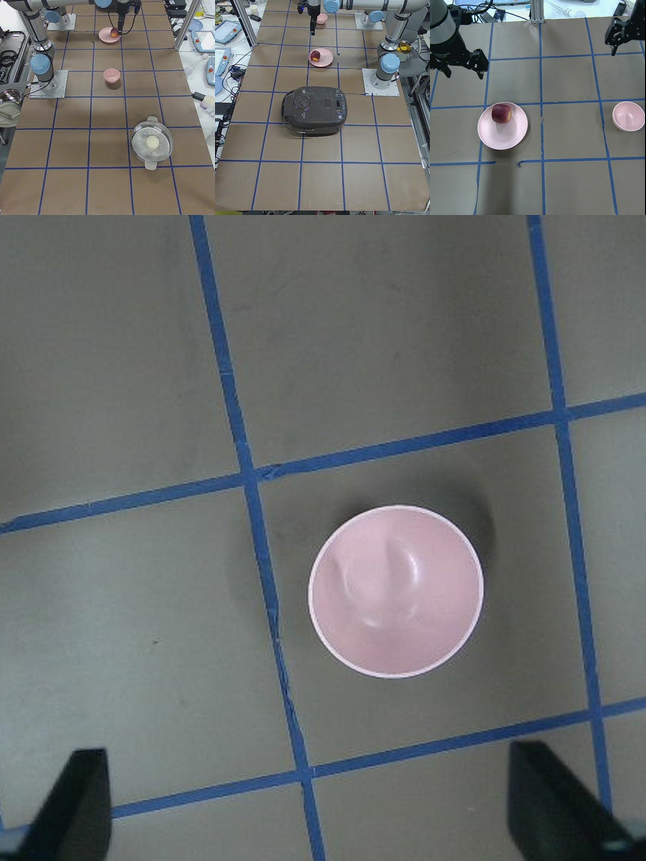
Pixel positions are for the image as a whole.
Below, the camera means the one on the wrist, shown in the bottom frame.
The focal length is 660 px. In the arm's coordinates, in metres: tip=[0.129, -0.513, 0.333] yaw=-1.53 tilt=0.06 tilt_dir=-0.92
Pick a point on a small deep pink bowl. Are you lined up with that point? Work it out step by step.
Small deep pink bowl: pixel (395, 590)
Spot straight below the gripper: (256, 570)
Offset right in the picture: about 0.103 m
Offset up in the picture: about -0.018 m
Picture right, in the arm's axes = (cos(yaw), sin(yaw)) = (cos(-1.53), sin(-1.53)) = (0.041, -0.999)
Picture up, in the arm's axes = (-sin(yaw), cos(yaw)) = (0.999, 0.041)
Move = offset right * picture right + offset up * picture up = 0.103 * (0.041, -0.999) + (-0.018) * (0.999, 0.041) = (-0.014, -0.104) m
Goal = tip + move = (0.129, -0.513) + (-0.014, -0.104) = (0.115, -0.617) m
Length of the move = sqrt((-0.014)^2 + (-0.104)^2) = 0.105 m
Lined up (within 0.02 m)? 0.105 >= 0.02, so no
